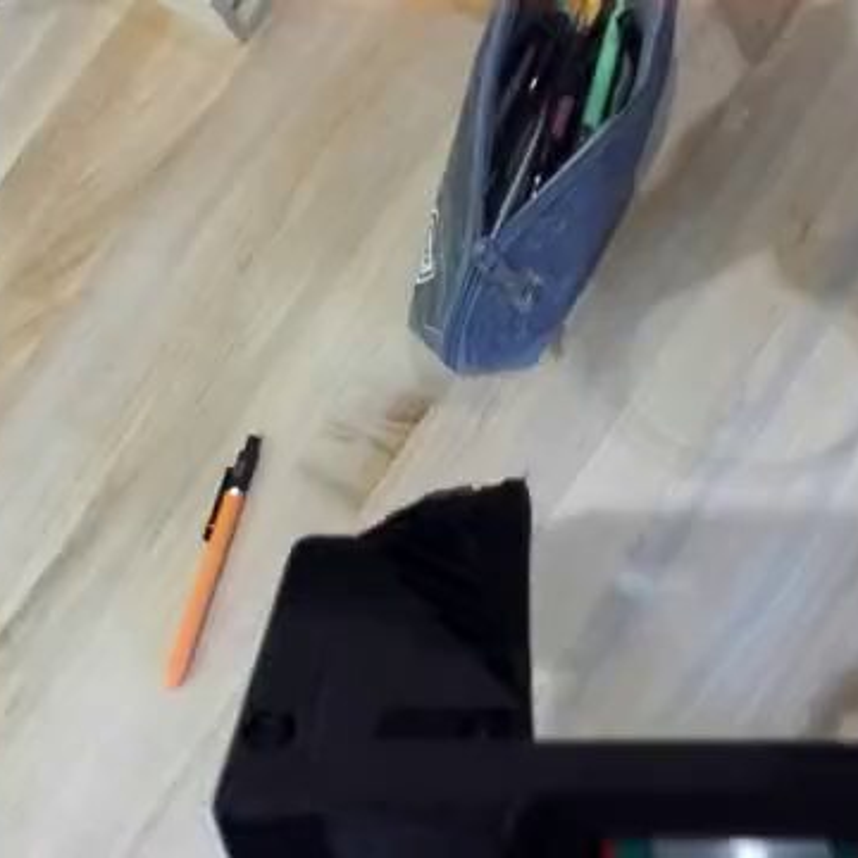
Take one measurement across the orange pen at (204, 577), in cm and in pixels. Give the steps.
True span: about 14.4 cm
Opposite edges: (169, 684), (252, 436)
Span in the image = sqrt((252 - 169)^2 + (684 - 436)^2) = 262 px
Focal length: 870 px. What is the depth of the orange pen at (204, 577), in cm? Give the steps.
Distance = focal length * true span / span in the image = 870 * 14.4 / 262 = 47.8 cm
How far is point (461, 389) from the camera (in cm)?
48.9
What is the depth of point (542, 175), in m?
0.45
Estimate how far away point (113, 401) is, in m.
0.51
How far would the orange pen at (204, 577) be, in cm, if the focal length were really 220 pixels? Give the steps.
Distance = focal length * true span / span in the image = 220 * 14.4 / 262 = 12.1 cm
